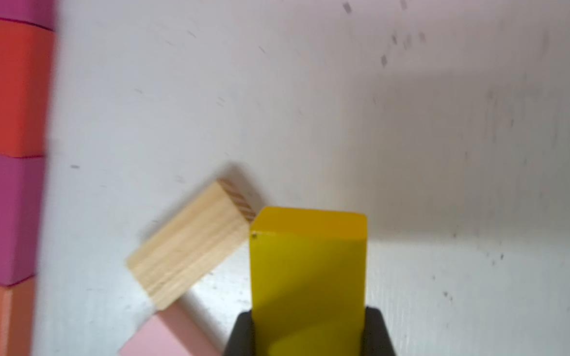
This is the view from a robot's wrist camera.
What's the distance from my viewpoint to the loose wooden block located at <190, 248>, in meters? Format: JSON
=> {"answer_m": 0.158}
From the camera's viewpoint, is the spot at pixel <82, 159> closer in than the yellow block located at <306, 306>? Format: JSON
=> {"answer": false}
How much is the distance from the loose wooden block located at <190, 248> to the yellow block located at <306, 306>, in meters? Format: JSON
=> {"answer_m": 0.088}
Checking: how far is the spot at pixel <11, 88> from the spot at pixel <212, 233>, in meters? Format: JSON
=> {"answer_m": 0.119}
Assess if the spot at pixel <60, 12> is at a larger distance from the camera than the spot at pixel <304, 331>. Format: JSON
=> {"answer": true}
What's the camera's distance to the spot at pixel <374, 173>, in meters? Format: JSON
=> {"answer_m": 0.157}
Is the spot at pixel <212, 233> nearer than 0.076 m to the camera or not? Format: JSON
=> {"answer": false}
dist the spot at pixel <82, 159> to the spot at pixel <119, 79>, in meters? Format: JSON
=> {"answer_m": 0.043}
